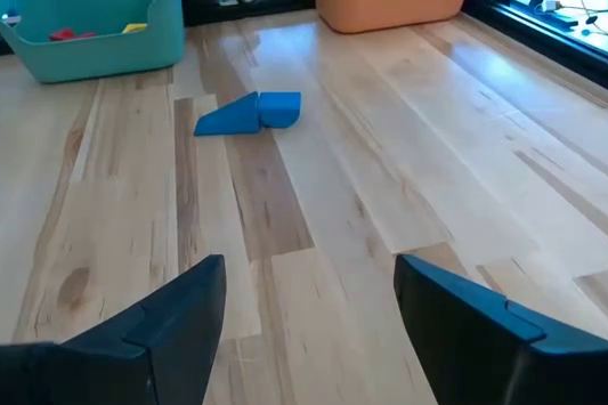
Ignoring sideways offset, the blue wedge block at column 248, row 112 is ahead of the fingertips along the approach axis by 24.2 cm.
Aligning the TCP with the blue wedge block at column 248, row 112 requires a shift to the left.
